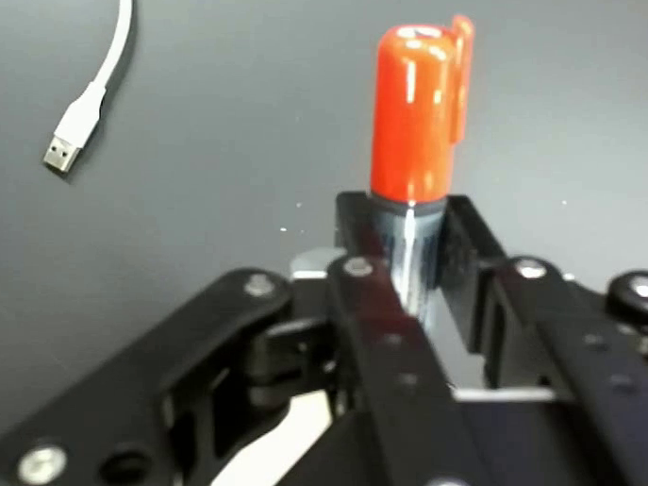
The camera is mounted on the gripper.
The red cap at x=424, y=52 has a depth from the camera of 0.142m.
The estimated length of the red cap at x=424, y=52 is 0.038m.
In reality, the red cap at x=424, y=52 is 0.020m wide.
